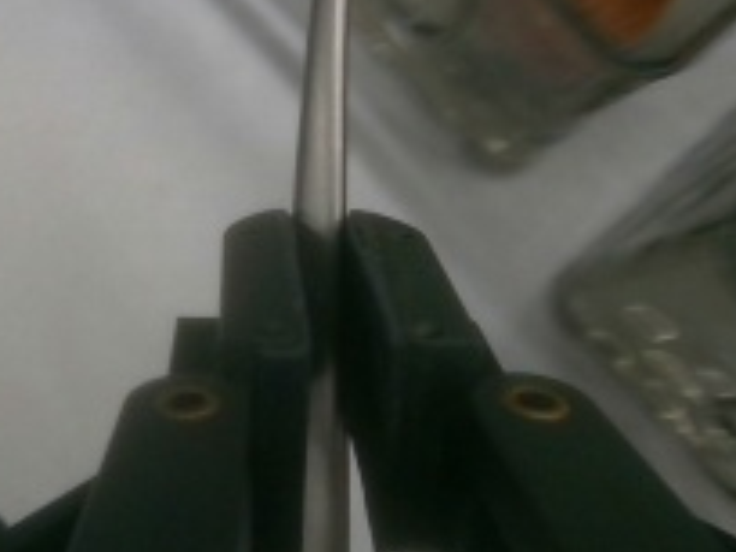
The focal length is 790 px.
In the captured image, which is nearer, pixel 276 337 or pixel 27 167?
pixel 276 337

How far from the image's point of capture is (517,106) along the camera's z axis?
0.563 ft

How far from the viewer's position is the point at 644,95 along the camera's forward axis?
219 mm

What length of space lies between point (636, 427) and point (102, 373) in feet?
0.434

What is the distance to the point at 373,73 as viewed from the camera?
8.18 inches

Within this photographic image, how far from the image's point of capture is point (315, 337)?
0.297ft

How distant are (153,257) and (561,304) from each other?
4.08 inches

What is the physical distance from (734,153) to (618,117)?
30 mm

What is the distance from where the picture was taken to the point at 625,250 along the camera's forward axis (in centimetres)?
20.5

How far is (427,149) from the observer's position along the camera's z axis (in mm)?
208

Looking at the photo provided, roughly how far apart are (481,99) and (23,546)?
14.5cm

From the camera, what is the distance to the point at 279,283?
0.083 m

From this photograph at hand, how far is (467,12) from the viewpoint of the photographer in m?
0.157

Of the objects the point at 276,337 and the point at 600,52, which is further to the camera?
the point at 600,52

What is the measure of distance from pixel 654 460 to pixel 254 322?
15.9 centimetres

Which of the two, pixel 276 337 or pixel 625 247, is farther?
pixel 625 247

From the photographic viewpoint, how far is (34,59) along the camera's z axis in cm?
19.3

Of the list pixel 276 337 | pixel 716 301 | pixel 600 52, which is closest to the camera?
pixel 276 337

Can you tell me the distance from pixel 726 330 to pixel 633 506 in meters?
0.144

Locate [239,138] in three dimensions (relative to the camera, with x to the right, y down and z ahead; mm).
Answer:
(-34, -36, 200)

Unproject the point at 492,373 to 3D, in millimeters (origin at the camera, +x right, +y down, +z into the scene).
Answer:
(11, 9, 76)

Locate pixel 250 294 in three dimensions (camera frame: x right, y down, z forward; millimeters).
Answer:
(-12, 2, 81)

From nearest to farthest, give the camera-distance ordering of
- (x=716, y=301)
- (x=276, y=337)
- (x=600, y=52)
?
(x=276, y=337)
(x=600, y=52)
(x=716, y=301)
